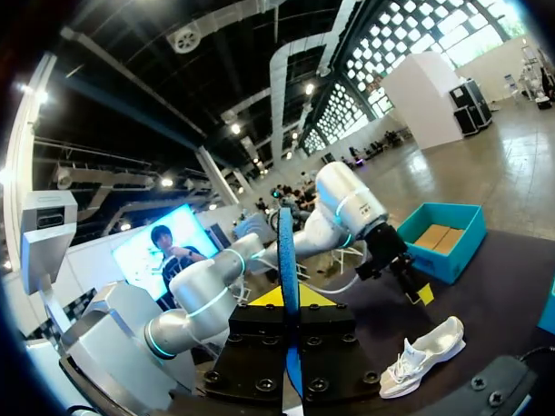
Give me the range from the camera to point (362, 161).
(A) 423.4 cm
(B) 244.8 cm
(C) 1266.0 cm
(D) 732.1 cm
D
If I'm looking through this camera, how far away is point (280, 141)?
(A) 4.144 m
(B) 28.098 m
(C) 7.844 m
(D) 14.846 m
C
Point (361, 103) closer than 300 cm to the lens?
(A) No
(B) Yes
A
